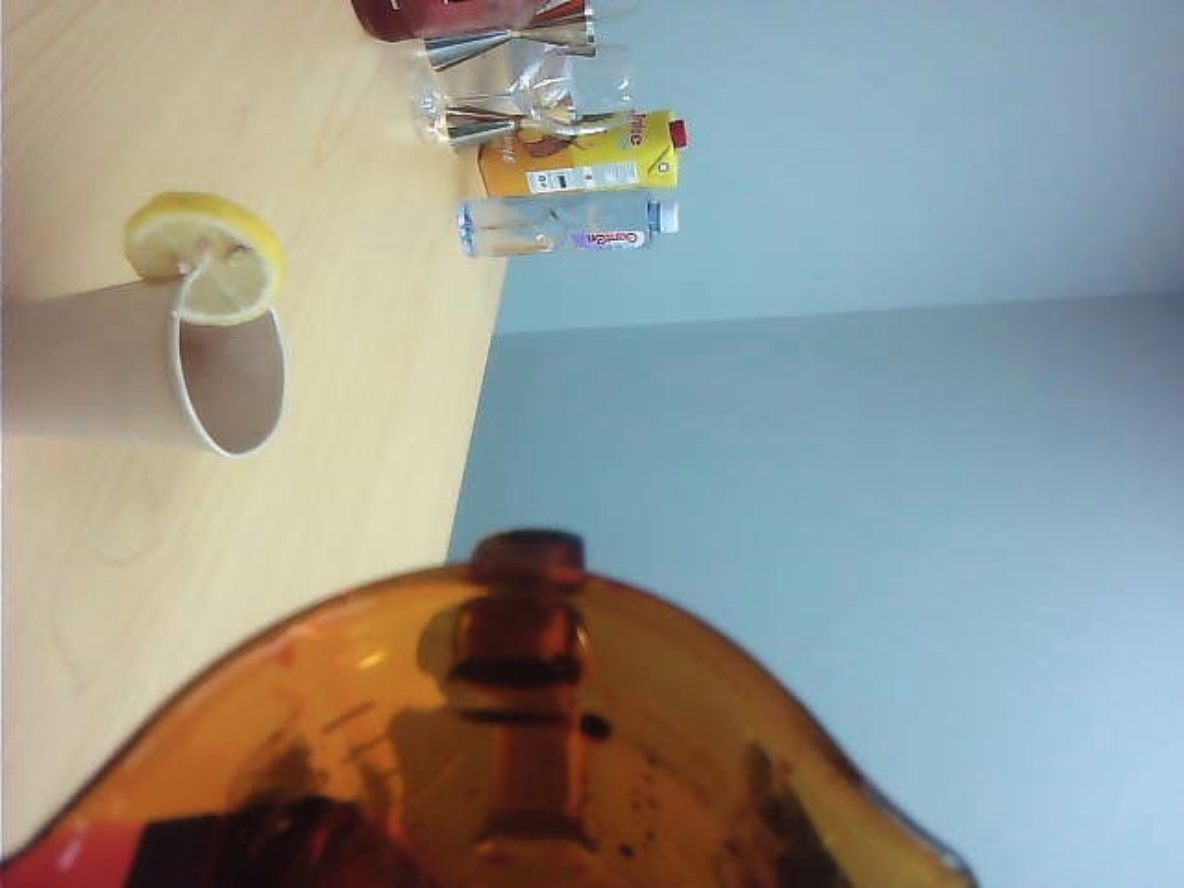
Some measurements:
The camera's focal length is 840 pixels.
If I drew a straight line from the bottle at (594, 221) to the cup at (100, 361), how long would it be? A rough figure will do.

About 66 cm.

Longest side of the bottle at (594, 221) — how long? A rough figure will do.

About 24 cm.

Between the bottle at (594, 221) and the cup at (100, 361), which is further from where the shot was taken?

The bottle.

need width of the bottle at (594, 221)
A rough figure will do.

About 6 cm.

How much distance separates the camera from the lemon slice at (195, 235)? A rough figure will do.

About 30 cm.

